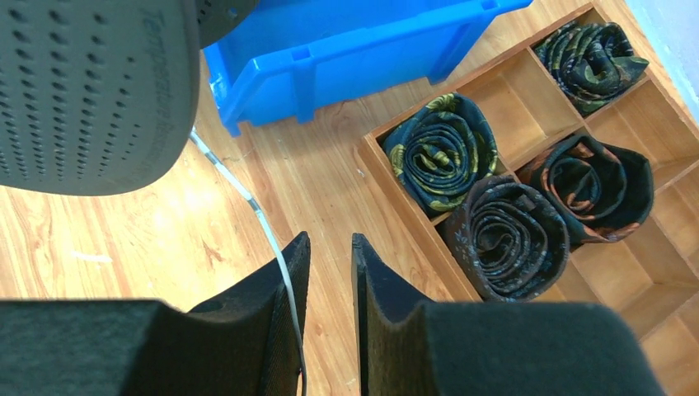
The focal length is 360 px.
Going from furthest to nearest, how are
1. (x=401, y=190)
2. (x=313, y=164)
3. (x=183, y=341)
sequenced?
(x=313, y=164) → (x=401, y=190) → (x=183, y=341)

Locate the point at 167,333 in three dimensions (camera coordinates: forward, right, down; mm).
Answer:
(36, -18, 14)

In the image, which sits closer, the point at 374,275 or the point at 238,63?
the point at 374,275

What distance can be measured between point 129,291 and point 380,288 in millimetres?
289

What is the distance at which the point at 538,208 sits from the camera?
0.28m

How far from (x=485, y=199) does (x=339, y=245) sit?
0.13 meters

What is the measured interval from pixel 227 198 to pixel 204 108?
0.288 feet

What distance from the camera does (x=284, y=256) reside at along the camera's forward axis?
0.11 metres

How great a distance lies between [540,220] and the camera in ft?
0.92

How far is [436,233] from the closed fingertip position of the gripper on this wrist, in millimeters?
149

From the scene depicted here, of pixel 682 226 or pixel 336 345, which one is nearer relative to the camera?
pixel 336 345

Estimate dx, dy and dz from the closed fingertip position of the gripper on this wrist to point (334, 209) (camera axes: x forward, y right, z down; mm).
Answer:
(174, -5, -7)

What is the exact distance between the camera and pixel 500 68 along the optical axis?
333 millimetres

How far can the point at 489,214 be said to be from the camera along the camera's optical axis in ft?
0.95

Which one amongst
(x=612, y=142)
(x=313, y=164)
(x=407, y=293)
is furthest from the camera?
(x=612, y=142)

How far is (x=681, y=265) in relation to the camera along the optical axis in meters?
0.30

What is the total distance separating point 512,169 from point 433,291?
4.96 inches

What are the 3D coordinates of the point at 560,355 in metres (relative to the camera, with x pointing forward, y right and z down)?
(0.031, 0.019, 0.014)

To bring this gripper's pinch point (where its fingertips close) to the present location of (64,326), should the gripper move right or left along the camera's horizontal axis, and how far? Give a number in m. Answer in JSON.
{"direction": "left", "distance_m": 0.020}

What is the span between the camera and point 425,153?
0.30 metres

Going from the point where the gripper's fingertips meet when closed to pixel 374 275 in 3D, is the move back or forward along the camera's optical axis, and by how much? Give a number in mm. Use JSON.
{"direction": "back", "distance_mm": 52}

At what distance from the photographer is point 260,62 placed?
0.22 meters

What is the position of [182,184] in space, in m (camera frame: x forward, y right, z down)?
(0.315, -0.146, -0.010)

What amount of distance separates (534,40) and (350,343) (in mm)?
313

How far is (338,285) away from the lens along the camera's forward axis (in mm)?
312
